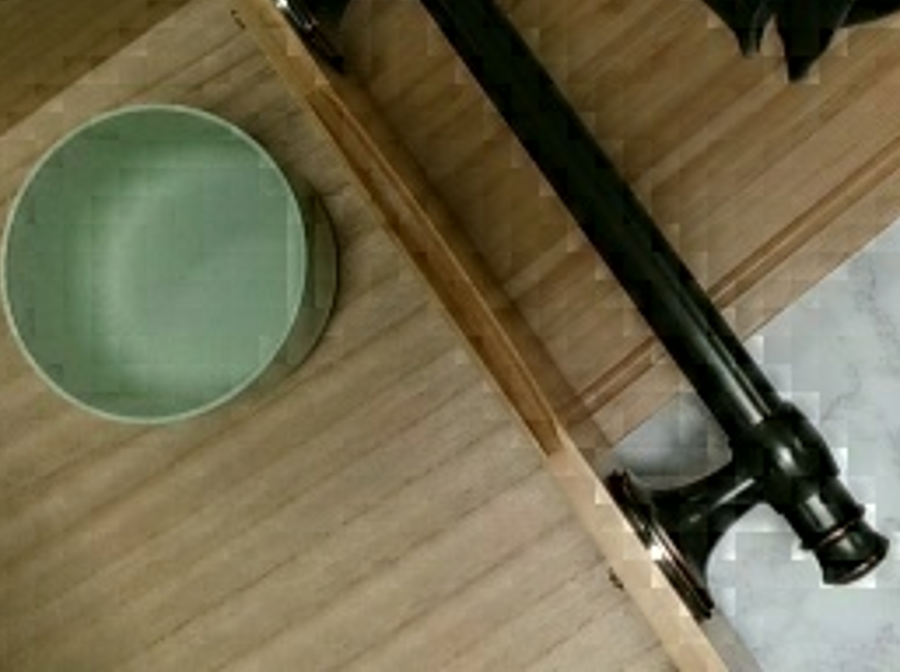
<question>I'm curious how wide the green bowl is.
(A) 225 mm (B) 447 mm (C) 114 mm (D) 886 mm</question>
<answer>C</answer>
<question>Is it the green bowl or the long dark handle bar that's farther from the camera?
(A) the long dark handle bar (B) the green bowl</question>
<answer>B</answer>
